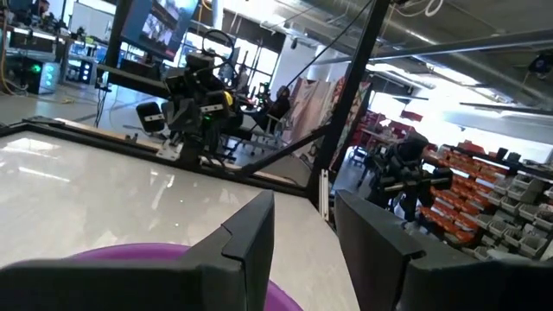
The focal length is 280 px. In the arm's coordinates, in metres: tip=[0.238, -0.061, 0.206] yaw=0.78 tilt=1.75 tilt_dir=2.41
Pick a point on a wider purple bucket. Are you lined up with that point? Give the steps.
Wider purple bucket: at (147, 250)
Where the gripper would land if lowered vertically: below the image
Gap right in the image: about -0.067 m
Gap up in the image: about 0.041 m
Image right, in the arm's axes = (cos(yaw), sin(yaw)) = (cos(0.78), sin(0.78)) = (0.711, 0.703)
Image up, in the arm's axes = (-sin(yaw), cos(yaw)) = (-0.703, 0.711)
Move = gap right * image right + gap up * image up = -0.067 * (0.711, 0.703) + 0.041 * (-0.703, 0.711) = (-0.076, -0.018) m
Goal = tip + move = (0.238, -0.061) + (-0.076, -0.018) = (0.162, -0.079) m
Length of the move = sqrt((-0.076)^2 + (-0.018)^2) = 0.078 m
Lined up (within 0.02 m)? 0.078 >= 0.02, so no
